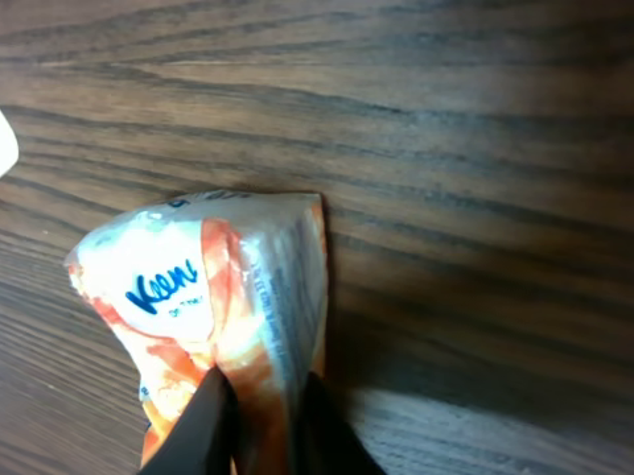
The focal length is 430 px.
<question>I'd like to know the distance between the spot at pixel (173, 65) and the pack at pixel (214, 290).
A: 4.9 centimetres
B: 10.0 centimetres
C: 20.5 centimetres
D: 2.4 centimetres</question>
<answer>A</answer>
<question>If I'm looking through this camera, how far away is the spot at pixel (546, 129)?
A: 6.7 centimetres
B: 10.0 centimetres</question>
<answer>A</answer>
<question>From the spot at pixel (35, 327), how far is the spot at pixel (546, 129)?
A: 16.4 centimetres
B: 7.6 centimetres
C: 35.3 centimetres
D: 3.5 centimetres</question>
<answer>A</answer>
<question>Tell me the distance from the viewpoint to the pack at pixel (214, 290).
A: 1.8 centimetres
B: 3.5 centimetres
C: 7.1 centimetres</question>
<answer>C</answer>
